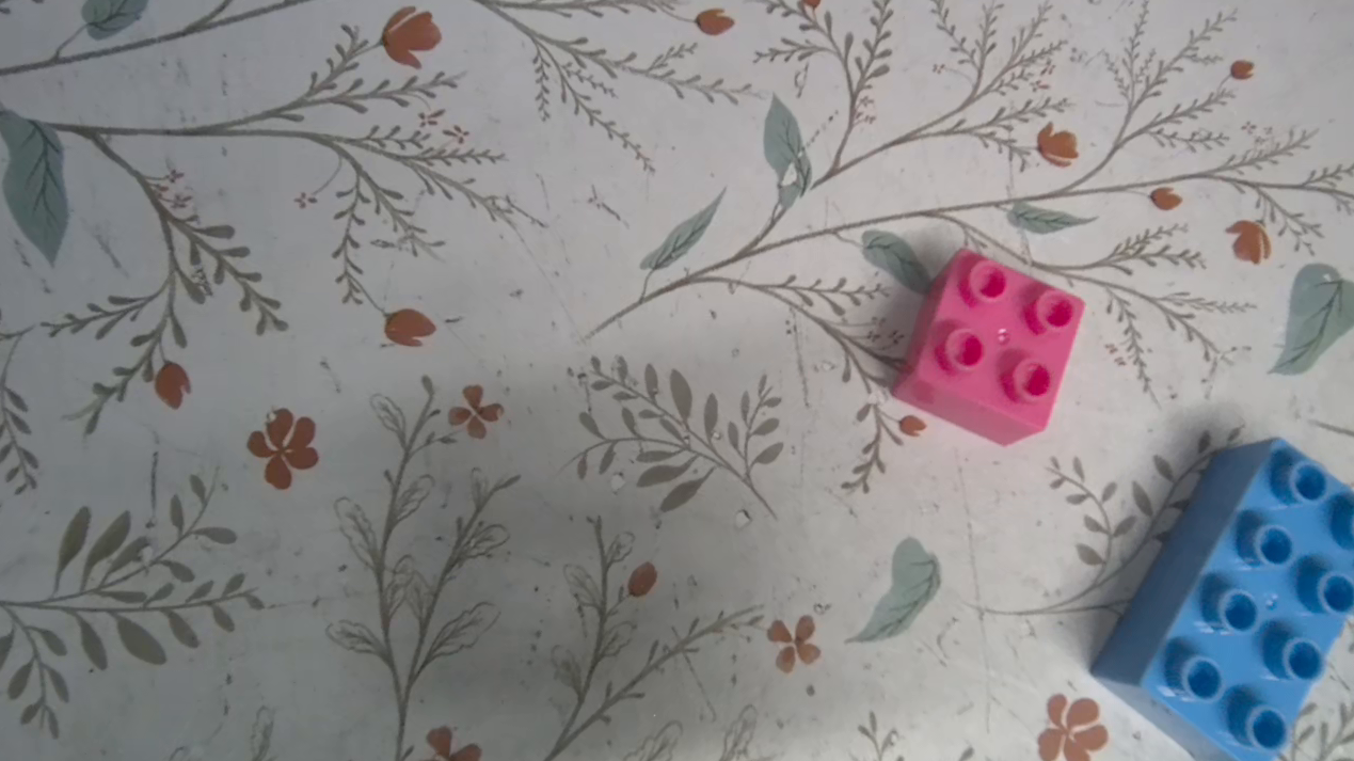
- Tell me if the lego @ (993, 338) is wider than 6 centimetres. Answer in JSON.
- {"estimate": false}
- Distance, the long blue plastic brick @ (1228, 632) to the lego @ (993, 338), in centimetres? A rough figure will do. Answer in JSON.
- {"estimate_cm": 8}
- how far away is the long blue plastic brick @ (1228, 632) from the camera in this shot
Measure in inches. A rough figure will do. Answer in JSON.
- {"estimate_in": 6}
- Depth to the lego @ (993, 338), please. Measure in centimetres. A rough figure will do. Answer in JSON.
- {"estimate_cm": 16}
